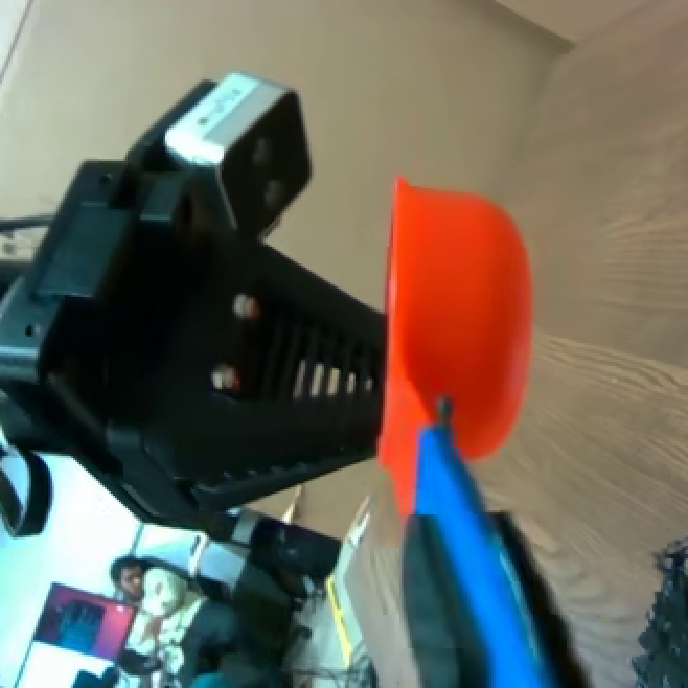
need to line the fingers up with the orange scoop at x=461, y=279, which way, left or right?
right

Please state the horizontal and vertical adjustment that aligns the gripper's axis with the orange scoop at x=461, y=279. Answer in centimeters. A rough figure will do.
right: 2 and up: 3

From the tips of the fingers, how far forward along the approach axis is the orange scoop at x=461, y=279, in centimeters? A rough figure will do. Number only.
5

